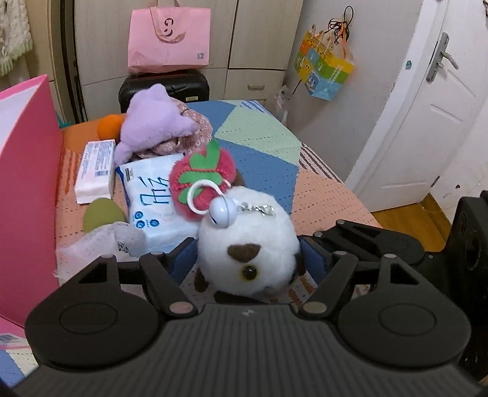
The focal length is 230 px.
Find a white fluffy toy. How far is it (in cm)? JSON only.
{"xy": [248, 242], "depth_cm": 13.3}
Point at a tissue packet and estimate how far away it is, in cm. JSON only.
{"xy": [145, 178], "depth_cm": 21.1}
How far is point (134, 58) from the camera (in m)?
0.650
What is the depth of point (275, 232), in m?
0.138
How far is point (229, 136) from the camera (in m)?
0.319
